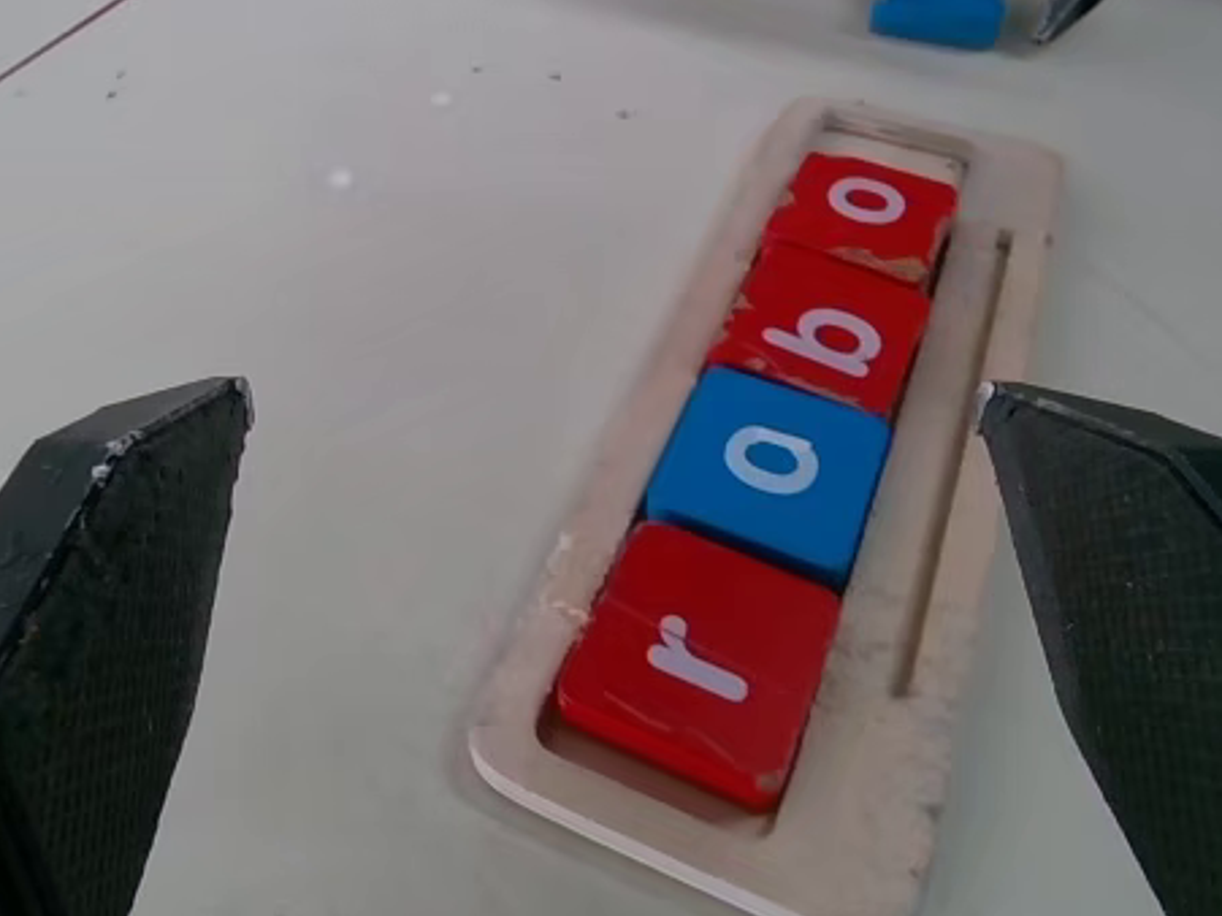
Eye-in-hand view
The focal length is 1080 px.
Depth reading at the wooden tray (m)? Tell me briefly.
Answer: Around 0.131 metres.
the wooden tray broader than 0.13 metres
Write 1 for yes and 0 for no.
Answer: 0
